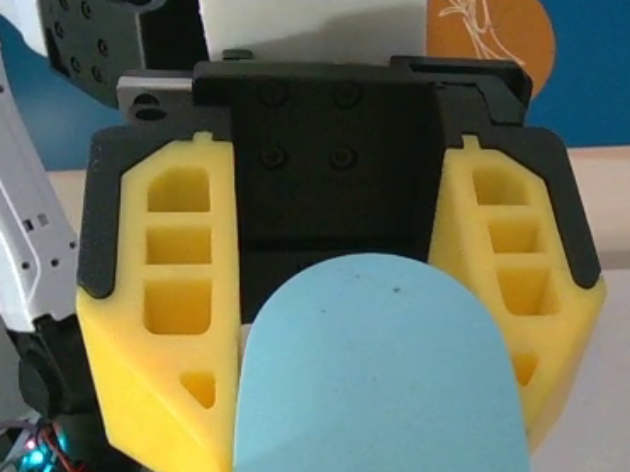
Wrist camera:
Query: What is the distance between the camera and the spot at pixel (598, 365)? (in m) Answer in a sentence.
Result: The spot at pixel (598, 365) sits 0.598m from the camera.
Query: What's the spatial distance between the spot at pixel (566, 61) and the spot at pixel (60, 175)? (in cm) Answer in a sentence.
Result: The direct distance between the spot at pixel (566, 61) and the spot at pixel (60, 175) works out to 58.1cm.
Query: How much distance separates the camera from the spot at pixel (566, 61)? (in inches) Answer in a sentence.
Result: The depth of the spot at pixel (566, 61) is 27.6in.
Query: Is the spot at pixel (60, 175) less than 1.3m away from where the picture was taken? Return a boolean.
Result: True
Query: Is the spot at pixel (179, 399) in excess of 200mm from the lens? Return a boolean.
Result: False
